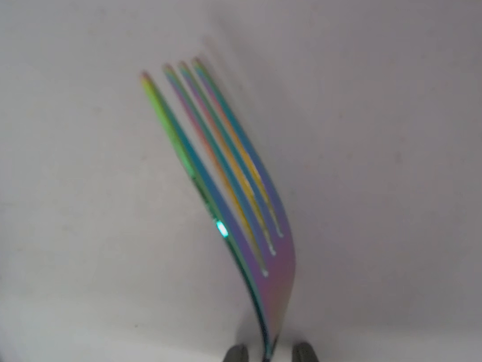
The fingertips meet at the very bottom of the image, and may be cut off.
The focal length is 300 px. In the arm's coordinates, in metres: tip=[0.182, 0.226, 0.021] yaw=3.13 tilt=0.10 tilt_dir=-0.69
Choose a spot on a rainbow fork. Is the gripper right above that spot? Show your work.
Rainbow fork: pixel (229, 182)
Where the gripper would land: (276, 359)
Offset right in the image ≈ -0.010 m
Offset up in the image ≈ 0.060 m
Image right, in the arm's axes = (cos(yaw), sin(yaw)) = (cos(3.13), sin(3.13)) = (-1.000, 0.012)
Image up, in the arm's axes = (-sin(yaw), cos(yaw)) = (-0.012, -1.000)
Move = offset right × image right + offset up × image up = -0.010 × (-1.000, 0.012) + 0.060 × (-0.012, -1.000) = (0.009, -0.060) m
New position = tip + move = (0.182, 0.226) + (0.009, -0.060) = (0.191, 0.166) m
Length of the move = √(0.009² + (-0.060)²) = 0.061 m
Lined up (within 0.02 m)? 0.061 ≥ 0.02, so no
